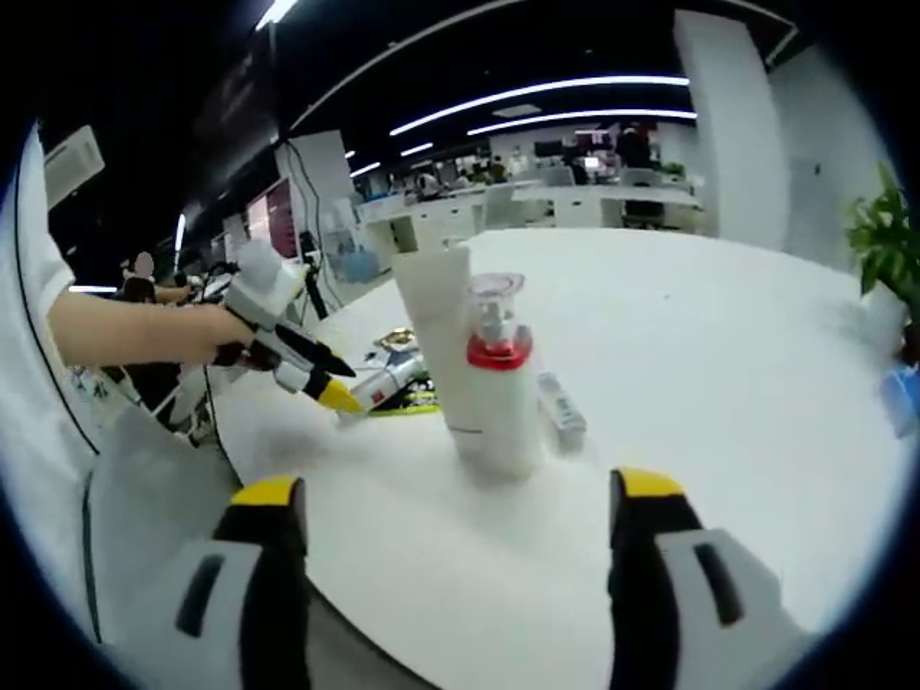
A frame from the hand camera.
| the red-collared pump bottle located at x=498, y=385 real width (centimetres) | 4.2 |
| distance the standing tall white tube located at x=439, y=338 to the red-collared pump bottle located at x=498, y=385 (centimetres) | 5.8 |
